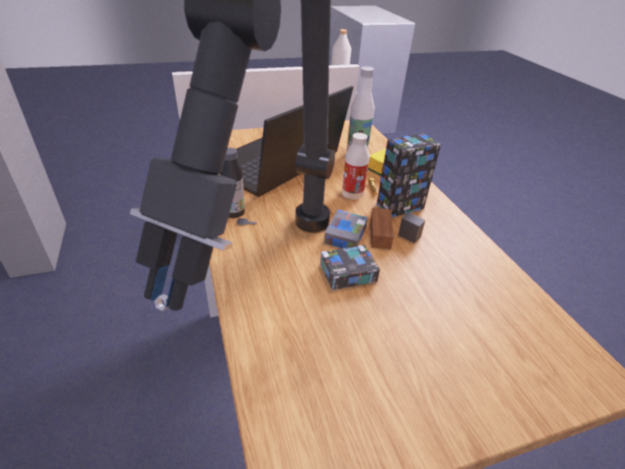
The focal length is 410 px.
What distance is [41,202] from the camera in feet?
6.484

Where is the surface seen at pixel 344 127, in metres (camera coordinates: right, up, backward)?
(0.100, 0.330, -1.274)

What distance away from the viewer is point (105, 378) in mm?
1578

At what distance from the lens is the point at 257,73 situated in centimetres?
126.3

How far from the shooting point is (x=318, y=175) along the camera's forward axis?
0.770m

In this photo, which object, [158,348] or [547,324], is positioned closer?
[547,324]

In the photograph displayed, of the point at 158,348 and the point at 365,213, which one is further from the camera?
the point at 158,348

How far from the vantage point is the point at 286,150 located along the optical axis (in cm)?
91.8

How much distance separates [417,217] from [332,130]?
1.134 ft

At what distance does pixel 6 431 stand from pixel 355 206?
1.439 m

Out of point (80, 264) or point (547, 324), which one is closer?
point (547, 324)

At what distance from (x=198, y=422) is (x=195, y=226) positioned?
4.371 ft

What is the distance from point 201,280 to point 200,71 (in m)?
0.182

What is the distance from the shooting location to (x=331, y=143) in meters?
1.069

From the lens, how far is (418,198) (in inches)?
35.57

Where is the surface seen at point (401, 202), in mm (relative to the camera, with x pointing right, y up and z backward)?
(193, 68, -888)

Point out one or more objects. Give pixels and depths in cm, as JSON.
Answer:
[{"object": "block", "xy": [411, 227], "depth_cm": 82.1}, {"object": "box", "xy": [407, 173], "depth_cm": 84.4}, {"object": "bottle", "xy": [362, 109], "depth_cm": 101.8}]

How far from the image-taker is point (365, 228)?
0.857 metres
